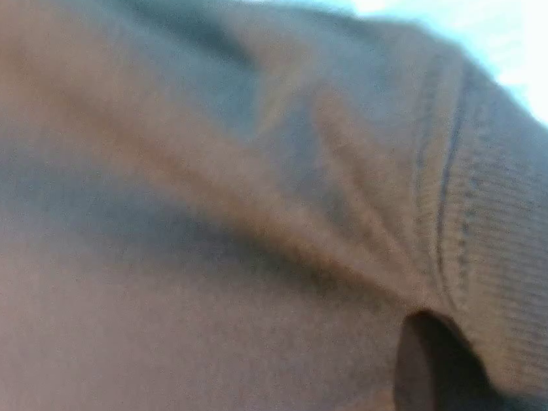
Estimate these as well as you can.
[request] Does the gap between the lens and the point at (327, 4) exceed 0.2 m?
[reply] no
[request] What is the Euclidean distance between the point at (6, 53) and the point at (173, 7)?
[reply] 0.048 m
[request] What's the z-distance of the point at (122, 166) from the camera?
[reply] 0.162 m
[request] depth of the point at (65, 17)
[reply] 0.157 m
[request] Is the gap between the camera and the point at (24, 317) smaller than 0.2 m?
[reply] yes
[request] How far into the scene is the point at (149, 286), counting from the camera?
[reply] 0.165 m
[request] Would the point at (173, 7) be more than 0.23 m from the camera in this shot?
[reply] no
